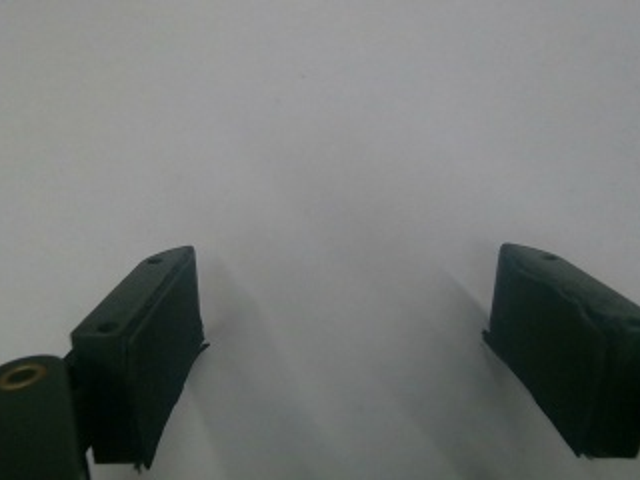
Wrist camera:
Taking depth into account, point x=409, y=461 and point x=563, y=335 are 2 inches apart.
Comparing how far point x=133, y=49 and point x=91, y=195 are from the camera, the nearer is point x=91, y=195.
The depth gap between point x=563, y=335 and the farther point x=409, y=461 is 1 inch.
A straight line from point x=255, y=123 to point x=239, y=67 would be 1 inch long.
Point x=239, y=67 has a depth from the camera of 6 inches.
